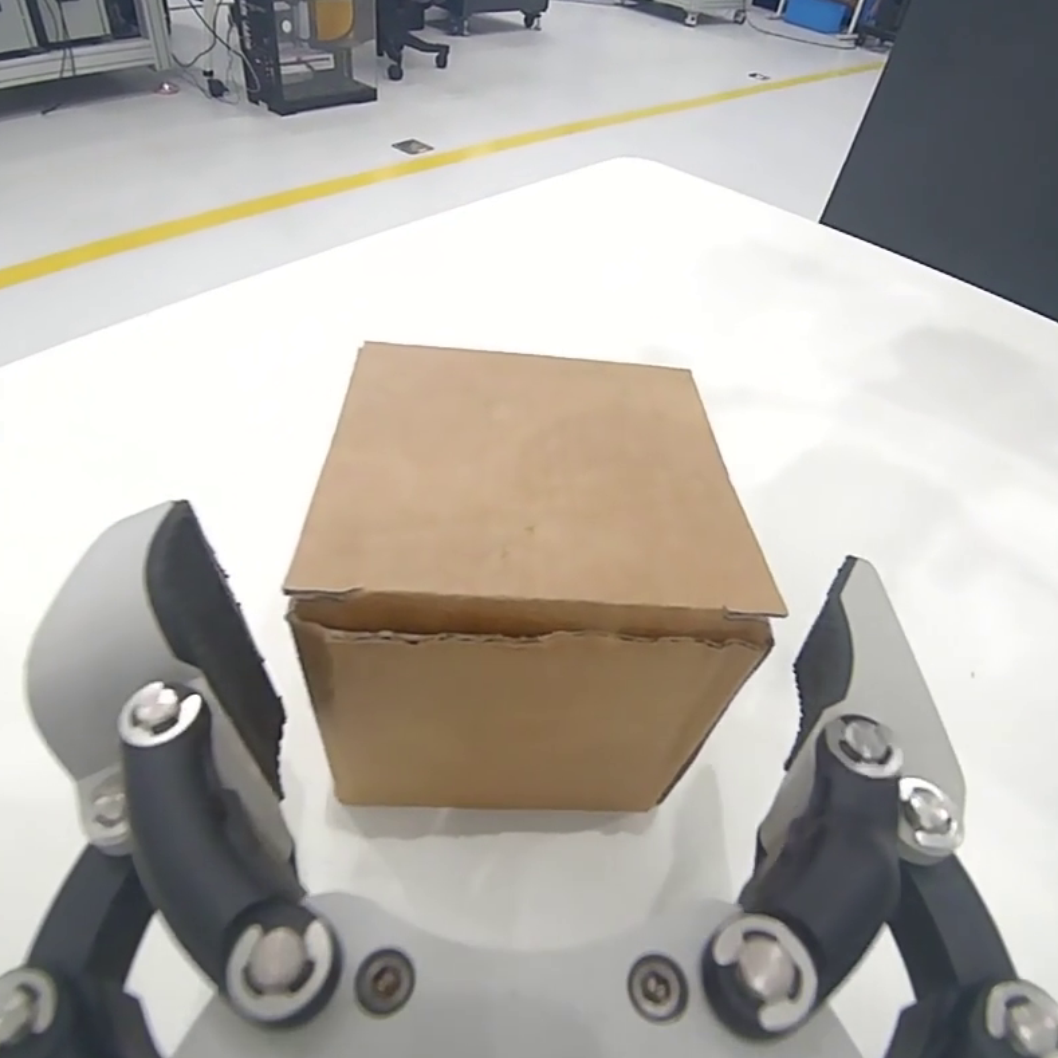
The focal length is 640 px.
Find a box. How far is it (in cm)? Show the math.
Position in the image: (531, 589)
Endpoints: (290, 571), (776, 587)
Size in pixels = sqrt((776 - 290)^2 + (587 - 571)^2) = 486 px
Physical size: about 8.0 cm
Distance from the camera = focal length * physical size / size in pixels = 640 * 8.0 / 486 = 10.5 cm
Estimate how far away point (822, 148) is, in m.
3.023
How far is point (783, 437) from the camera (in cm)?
28.2
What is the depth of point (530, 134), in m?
2.589
